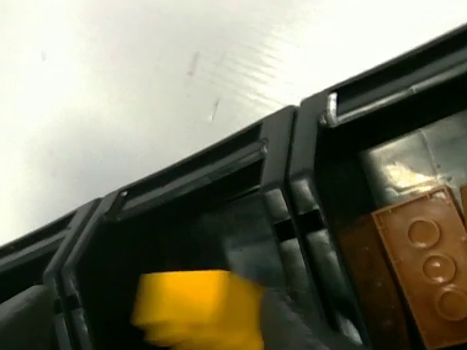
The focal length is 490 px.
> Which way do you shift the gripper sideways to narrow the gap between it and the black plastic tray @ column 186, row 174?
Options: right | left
right
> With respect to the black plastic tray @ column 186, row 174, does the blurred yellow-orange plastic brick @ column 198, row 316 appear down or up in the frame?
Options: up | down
down
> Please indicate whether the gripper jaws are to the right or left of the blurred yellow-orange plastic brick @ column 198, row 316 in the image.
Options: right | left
left
